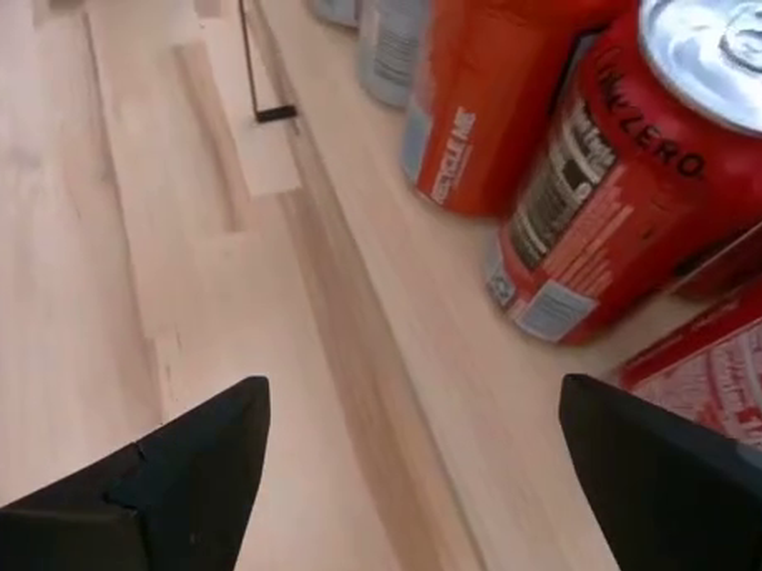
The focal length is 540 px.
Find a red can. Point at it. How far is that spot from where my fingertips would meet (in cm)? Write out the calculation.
Where the fingertips would meet: pixel (425, 393), depth ≈ 10.9 cm
Red can: pixel (701, 118), depth ≈ 12.0 cm
Forward = object depth - fingertip depth = 12.0 - 10.9 = 1.1 cm
Right of the fingertips ≈ 6.3 cm
Down from the fingertips ≈ -5.9 cm
Distance = √(forward² + right² + down²) = √(1.1² + 6.3² + (-5.9)²) = 8.7 cm
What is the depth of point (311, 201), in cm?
42.0
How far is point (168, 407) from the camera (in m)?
0.34
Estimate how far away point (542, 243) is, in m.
0.18
